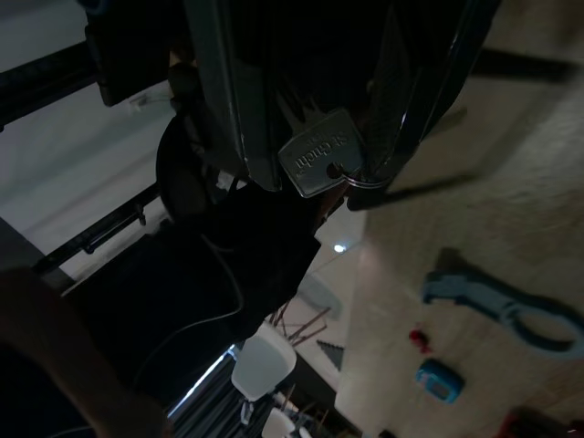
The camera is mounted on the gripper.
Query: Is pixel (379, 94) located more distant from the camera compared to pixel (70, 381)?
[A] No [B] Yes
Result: [A]
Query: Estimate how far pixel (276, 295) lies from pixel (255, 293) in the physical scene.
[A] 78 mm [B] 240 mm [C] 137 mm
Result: [A]
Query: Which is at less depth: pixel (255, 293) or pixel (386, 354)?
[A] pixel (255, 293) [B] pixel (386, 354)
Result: [B]
